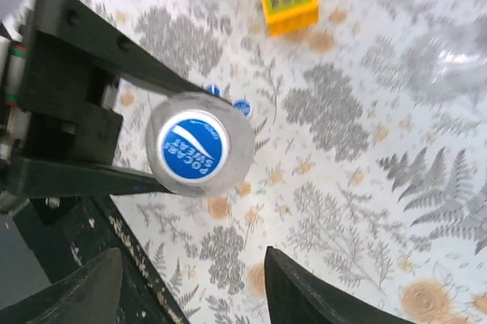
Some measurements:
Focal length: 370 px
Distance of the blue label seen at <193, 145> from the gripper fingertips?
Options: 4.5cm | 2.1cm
4.5cm
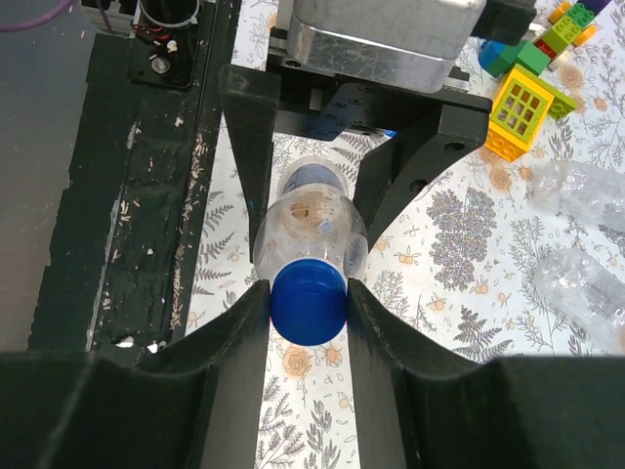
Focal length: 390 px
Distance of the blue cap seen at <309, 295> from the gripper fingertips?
0.6cm.
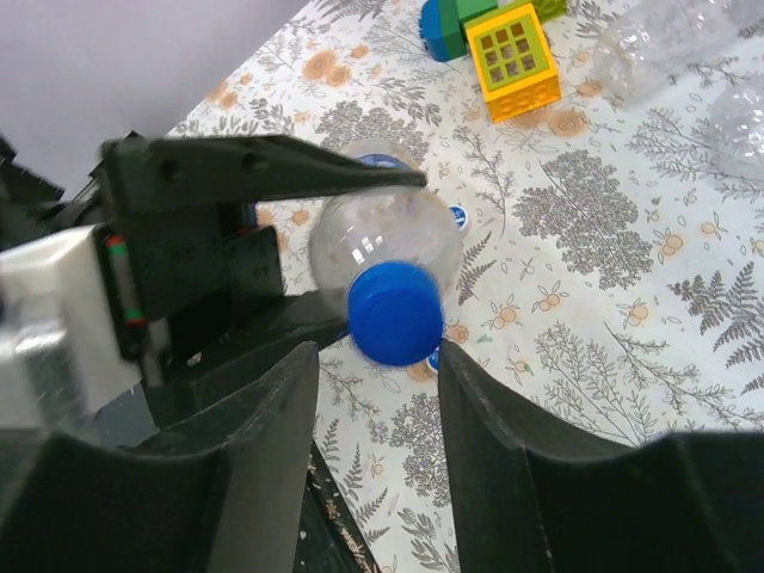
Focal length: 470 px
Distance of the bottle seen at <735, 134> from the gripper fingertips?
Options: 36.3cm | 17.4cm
36.3cm
